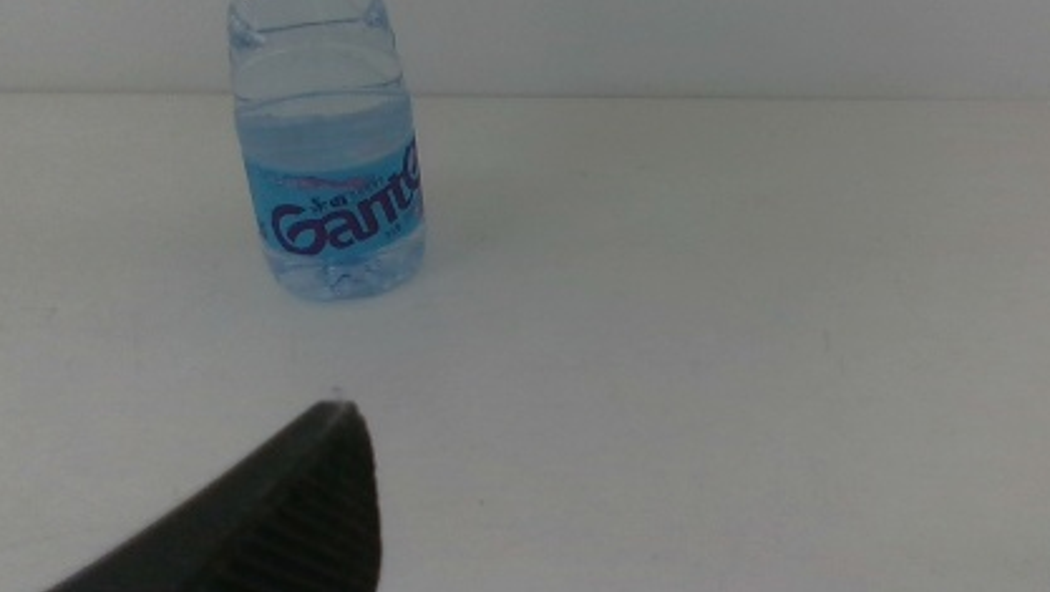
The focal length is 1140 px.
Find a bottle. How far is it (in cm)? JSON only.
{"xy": [316, 66], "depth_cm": 41.8}
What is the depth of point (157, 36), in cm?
63.4
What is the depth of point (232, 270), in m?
0.481
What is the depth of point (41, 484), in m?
0.364
